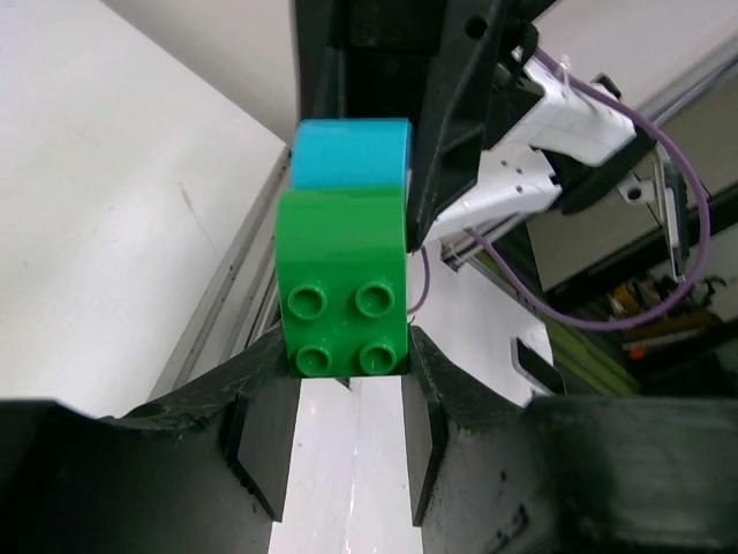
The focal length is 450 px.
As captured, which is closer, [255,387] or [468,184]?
[255,387]

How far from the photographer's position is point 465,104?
0.18m

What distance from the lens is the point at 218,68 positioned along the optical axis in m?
0.69

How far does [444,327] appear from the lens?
2.368 feet

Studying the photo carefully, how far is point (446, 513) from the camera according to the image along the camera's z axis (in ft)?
0.21

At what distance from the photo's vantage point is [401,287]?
0.372 feet

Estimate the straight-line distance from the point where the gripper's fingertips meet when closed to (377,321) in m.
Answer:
0.04

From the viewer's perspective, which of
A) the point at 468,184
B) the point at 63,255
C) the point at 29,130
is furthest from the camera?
the point at 29,130

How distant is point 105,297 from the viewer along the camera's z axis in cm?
39.5

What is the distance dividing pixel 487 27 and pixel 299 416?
391mm

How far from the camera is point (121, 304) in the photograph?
1.318 feet

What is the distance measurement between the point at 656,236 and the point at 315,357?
3611mm

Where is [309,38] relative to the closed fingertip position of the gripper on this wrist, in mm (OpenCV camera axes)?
(-15, -104, 13)

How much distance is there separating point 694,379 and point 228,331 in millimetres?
4311

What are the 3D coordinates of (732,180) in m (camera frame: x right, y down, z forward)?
(2.266, -0.626, 2.790)

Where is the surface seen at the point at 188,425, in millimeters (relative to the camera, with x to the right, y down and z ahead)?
(-25, 20, 63)

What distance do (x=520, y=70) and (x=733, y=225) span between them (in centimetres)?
342.1

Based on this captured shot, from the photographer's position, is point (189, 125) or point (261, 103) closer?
point (189, 125)

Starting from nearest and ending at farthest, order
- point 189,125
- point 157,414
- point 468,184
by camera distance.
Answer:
1. point 157,414
2. point 468,184
3. point 189,125

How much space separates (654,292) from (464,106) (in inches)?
187.78

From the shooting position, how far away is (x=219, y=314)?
0.47 meters

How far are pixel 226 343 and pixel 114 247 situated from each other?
139 mm

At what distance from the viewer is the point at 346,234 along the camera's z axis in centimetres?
11.0

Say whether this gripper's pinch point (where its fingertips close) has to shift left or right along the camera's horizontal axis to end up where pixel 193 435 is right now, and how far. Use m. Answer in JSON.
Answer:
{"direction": "left", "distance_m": 0.017}

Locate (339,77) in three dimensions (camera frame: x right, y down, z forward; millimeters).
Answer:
(-11, -79, 176)

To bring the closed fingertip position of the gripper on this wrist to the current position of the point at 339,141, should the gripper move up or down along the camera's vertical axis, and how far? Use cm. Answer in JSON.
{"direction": "up", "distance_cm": 5.5}

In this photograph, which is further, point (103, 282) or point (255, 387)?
point (103, 282)
